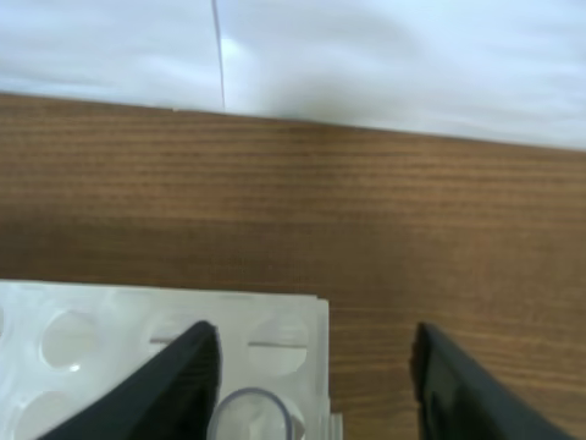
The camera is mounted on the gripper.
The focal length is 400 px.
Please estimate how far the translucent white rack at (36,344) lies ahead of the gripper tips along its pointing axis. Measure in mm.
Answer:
The remaining forward travel before the fingers are even with the translucent white rack is 5 millimetres.
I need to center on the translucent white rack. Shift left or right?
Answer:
To center on the translucent white rack, the arm must translate left.
